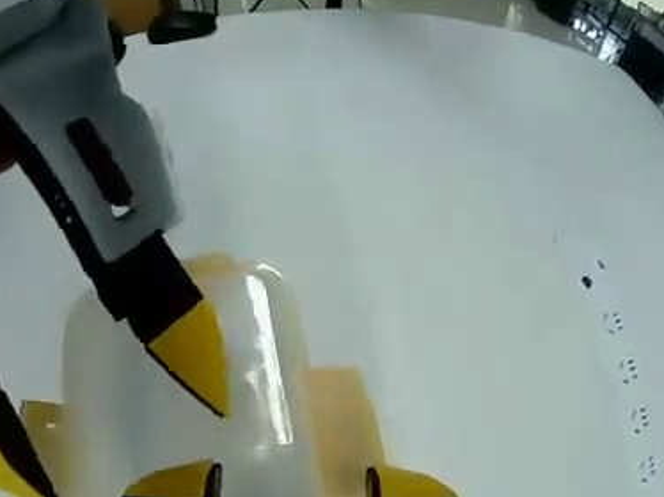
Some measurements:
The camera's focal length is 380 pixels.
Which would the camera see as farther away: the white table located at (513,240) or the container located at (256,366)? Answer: white table
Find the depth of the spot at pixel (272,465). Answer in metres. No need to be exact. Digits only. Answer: 0.18
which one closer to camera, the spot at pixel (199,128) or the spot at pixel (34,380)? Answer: spot at pixel (34,380)
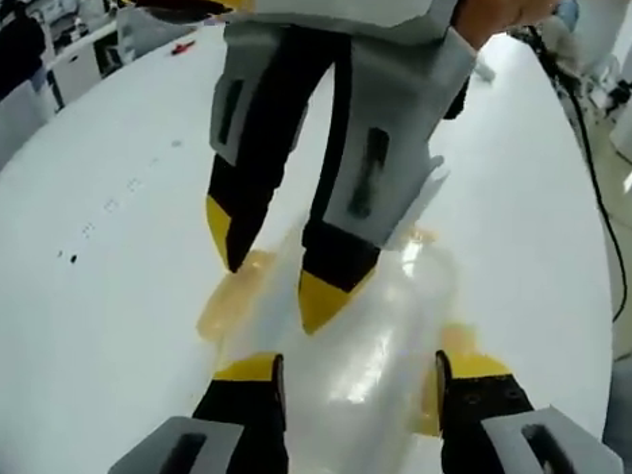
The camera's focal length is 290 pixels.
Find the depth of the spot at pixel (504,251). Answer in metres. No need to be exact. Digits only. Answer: 0.25
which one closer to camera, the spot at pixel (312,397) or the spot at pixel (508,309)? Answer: spot at pixel (312,397)
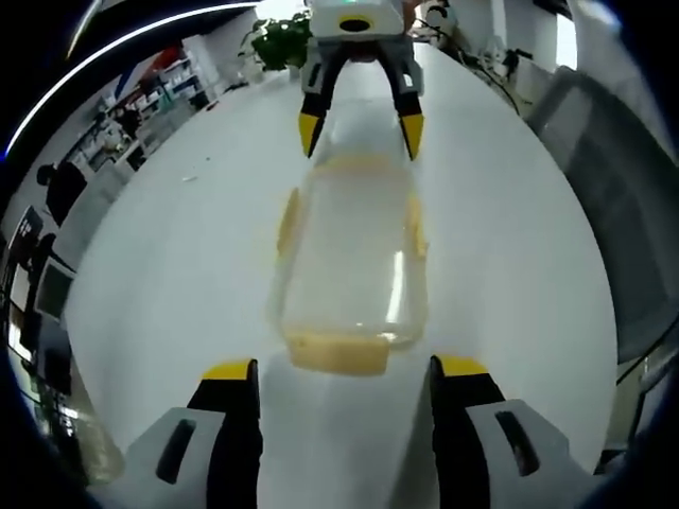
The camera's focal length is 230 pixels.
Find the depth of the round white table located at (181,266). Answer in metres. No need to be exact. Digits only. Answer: 0.20
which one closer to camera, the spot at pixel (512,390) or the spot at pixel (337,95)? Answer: spot at pixel (512,390)
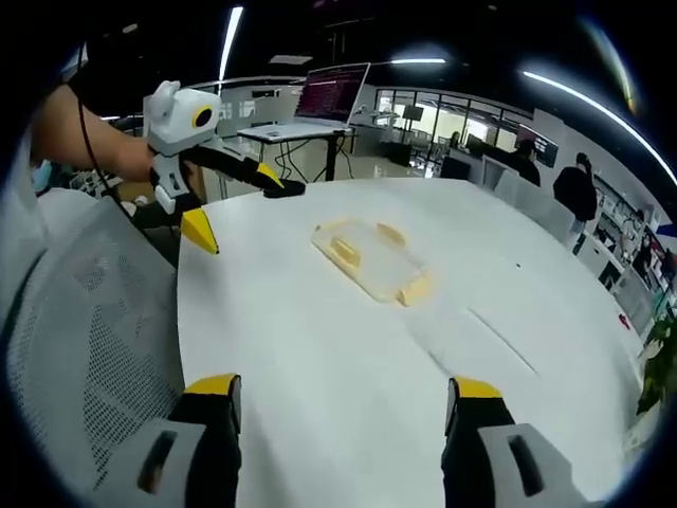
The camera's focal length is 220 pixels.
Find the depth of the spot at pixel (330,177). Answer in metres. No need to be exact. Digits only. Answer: 0.84
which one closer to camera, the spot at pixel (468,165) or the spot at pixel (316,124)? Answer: spot at pixel (316,124)
